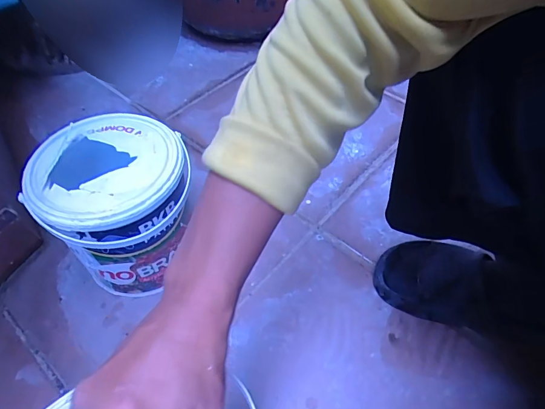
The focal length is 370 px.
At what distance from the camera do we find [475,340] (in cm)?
49.6

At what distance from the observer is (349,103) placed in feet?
0.790

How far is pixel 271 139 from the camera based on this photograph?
0.734 ft

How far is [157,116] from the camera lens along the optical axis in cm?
79.1

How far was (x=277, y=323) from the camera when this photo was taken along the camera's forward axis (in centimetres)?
51.4

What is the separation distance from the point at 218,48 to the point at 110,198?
66.7 centimetres

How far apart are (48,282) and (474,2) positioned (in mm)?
611

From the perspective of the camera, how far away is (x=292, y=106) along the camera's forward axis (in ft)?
0.738

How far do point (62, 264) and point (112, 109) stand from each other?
1.259ft

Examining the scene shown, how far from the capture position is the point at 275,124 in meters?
0.224

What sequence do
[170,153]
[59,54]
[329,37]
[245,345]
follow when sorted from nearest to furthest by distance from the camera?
[329,37]
[170,153]
[245,345]
[59,54]

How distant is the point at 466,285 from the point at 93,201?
465 millimetres

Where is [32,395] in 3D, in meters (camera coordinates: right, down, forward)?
(-0.298, 0.238, 0.459)

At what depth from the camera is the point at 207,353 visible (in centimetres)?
21.1

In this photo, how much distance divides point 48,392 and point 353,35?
529mm

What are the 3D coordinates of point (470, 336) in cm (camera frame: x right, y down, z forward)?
(26.7, 17.9, 49.9)

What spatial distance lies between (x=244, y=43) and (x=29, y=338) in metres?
0.798

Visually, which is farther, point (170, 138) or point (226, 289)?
point (170, 138)

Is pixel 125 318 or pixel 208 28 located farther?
pixel 208 28

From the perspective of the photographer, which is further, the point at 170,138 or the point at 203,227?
the point at 170,138

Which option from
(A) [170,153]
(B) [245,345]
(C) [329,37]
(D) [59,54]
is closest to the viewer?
(C) [329,37]

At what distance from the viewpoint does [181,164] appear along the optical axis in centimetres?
44.7

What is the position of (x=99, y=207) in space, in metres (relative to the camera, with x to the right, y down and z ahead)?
(-0.187, 0.004, 0.399)
